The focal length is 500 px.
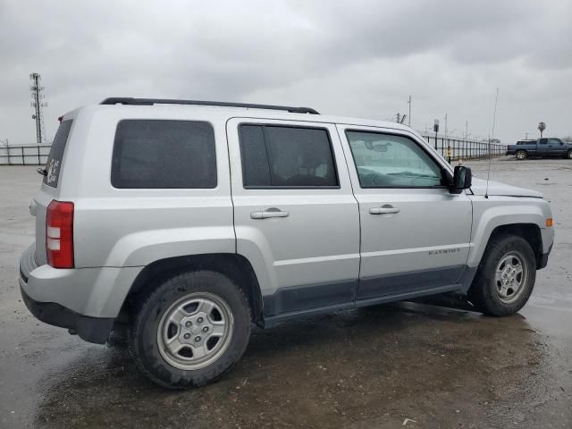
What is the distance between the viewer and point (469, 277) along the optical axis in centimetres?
457

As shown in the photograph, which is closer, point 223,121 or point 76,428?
point 76,428

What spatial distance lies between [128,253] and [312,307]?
4.74 ft

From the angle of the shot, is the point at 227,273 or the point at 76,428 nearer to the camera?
the point at 76,428

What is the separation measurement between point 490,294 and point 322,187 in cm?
211

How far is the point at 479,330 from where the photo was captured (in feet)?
14.7

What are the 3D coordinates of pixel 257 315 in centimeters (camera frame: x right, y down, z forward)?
(-20, 73, 363)

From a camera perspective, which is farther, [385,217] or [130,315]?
[385,217]

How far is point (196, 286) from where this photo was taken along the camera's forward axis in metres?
3.26

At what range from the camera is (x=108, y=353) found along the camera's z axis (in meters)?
4.00

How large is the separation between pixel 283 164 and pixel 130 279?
1342 mm

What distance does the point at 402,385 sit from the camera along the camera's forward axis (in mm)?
3389

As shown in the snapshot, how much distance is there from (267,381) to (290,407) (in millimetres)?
408

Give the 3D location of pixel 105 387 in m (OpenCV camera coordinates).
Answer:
(-1.22, 1.16, 3.40)

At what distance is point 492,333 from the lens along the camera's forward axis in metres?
4.38

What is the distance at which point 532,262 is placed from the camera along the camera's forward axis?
4.93 m

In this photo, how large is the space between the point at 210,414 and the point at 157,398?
43 centimetres

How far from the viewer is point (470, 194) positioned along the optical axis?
176 inches

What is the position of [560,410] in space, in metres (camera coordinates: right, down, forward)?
(1.66, 1.18, 3.04)

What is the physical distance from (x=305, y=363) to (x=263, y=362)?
317 mm

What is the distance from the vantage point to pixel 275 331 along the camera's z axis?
4.51 m
